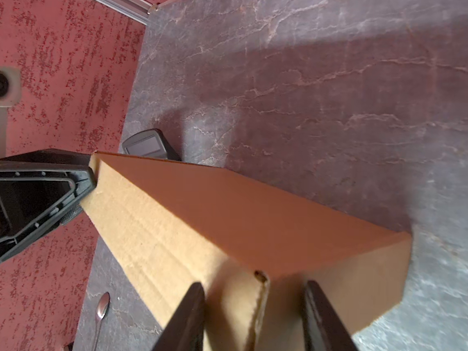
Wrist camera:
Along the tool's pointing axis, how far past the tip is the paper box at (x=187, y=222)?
I'd say 2.5 cm.
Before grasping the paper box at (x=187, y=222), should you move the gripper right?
No
